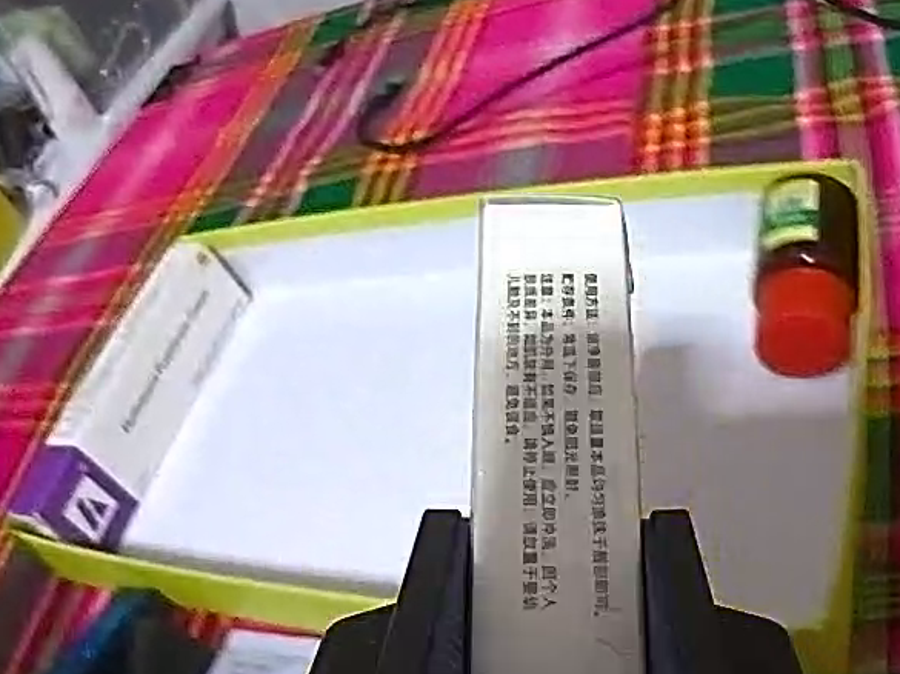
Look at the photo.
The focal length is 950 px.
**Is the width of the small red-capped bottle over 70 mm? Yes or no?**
No

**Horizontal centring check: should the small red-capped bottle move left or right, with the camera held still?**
Left

